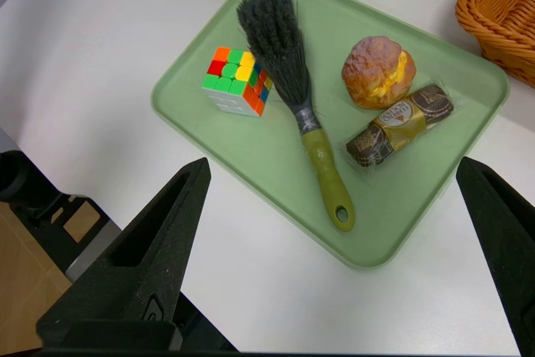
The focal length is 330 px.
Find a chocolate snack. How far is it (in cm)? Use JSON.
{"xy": [424, 108], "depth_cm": 32.7}
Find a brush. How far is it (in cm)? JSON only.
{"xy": [267, 18], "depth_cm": 35.3}
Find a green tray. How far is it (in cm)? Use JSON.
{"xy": [254, 145], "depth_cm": 39.6}
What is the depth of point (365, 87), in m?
0.34
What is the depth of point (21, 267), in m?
1.32
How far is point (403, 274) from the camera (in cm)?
32.1
